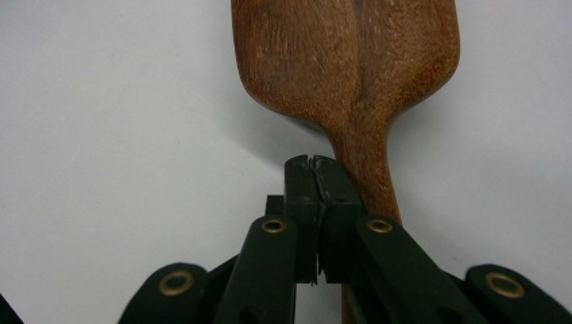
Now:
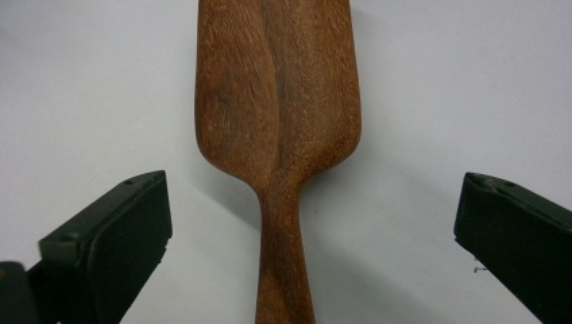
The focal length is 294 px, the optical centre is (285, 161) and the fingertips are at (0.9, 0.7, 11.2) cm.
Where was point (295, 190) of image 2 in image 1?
[384, 128]
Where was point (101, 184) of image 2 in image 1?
[115, 135]
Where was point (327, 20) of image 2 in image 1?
out of view
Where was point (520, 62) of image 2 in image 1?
out of view
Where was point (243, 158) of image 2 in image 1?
[310, 89]
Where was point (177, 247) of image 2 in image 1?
[207, 210]
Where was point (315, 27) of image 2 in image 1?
out of view
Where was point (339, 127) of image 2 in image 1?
[436, 41]
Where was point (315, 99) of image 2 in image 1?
[402, 4]
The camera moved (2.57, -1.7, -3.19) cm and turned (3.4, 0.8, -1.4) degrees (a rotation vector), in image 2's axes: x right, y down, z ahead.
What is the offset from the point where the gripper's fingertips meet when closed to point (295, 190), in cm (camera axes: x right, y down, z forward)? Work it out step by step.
Match in image 1: (384, 128)
Lens distortion: small
With the camera's turn undone = (384, 128) rotated by (-3.4, -0.8, 1.4) degrees = (380, 148)
Parallax in x = 380 - 295 = 85 px
Pixels from centre = 380 - 285 = 95 px
Depth = (focal length · move right - pixels from centre · move ahead) / parallax = (294 · 2.57 - 95 · (-3.19)) / 85 = (755.58 - (-303.05)) / 85 = 1058.63 / 85 = 12.5 cm
Right of the camera = (x - centre x) · depth / focal length = (295 - 285) · 12.5 / 294 = 0.4 cm
Down from the camera = (y - centre y) · depth / focal length = (190 - 161) · 12.5 / 294 = 1.2 cm
Offset = (right, down, depth) - fingertips = (0.4, 1.2, 12.5) - (0.9, 0.7, 11.2) = (-0.5, 0.5, 1.3) cm
Between the fingers? maybe
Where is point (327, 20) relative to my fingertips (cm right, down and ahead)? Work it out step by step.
Match in image 1: out of view, so can't triangulate
Depth ≈ 14.0 cm
Right of the camera = (x - centre x) · depth / focal length = (327 - 285) · 14.0 / 294 = 2.0 cm
Down from the camera = (y - centre y) · depth / focal length = (20 - 161) · 14.0 / 294 = -6.7 cm
Offset = (right, down, depth) - fingertips = (2.0, -6.7, 14.0) - (0.9, 0.7, 11.2) = (1.1, -7.4, 2.8) cm
Between the fingers? no
